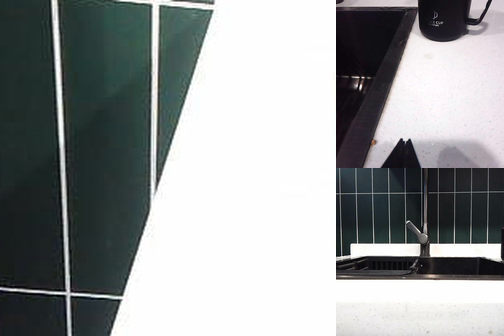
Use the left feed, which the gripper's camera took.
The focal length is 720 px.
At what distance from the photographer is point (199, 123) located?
38.3 cm

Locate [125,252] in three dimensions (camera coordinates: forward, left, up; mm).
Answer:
(689, 38, -76)

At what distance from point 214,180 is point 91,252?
37.5 centimetres

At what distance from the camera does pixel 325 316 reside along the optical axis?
0.264m

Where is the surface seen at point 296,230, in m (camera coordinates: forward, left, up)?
(0.306, -0.054, -0.027)

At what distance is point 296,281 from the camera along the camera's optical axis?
0.279 metres

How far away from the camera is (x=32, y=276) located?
719 millimetres

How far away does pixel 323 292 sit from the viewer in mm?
275

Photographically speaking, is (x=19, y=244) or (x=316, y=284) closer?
(x=316, y=284)

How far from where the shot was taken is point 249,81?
1.402 feet

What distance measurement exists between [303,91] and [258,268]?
164mm

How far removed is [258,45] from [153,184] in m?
0.208

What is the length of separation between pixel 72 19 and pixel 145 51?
0.198ft

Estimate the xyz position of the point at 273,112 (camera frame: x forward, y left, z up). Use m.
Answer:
(0.394, -0.057, 0.030)

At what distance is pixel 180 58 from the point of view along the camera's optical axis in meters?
0.577

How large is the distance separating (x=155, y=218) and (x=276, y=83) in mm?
150

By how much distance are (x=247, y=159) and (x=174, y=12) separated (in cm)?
23.8

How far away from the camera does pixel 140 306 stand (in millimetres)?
270

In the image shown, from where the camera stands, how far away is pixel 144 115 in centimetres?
61.0
